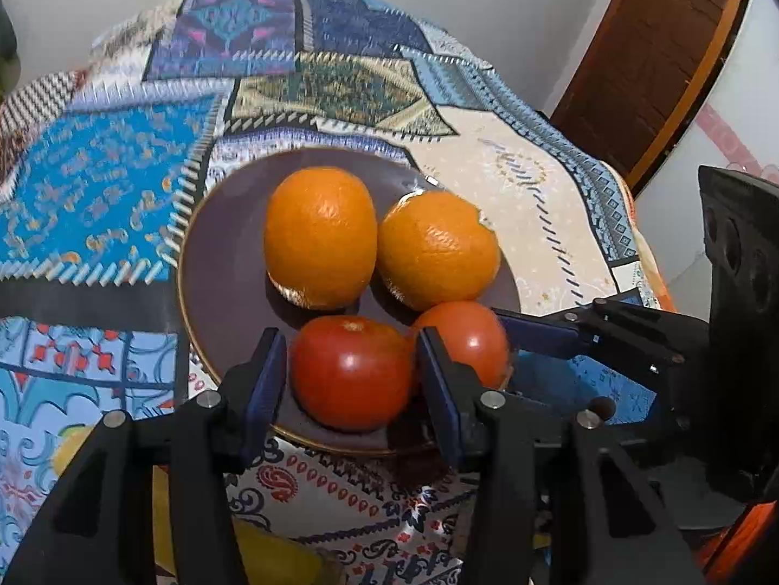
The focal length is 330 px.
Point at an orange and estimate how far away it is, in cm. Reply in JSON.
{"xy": [321, 220], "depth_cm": 12.6}
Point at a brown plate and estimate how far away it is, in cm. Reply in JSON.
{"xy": [227, 298], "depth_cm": 15.0}
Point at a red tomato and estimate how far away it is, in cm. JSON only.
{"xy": [351, 367], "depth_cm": 10.4}
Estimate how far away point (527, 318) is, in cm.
14.1
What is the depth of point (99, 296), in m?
0.139
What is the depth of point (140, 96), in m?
0.298
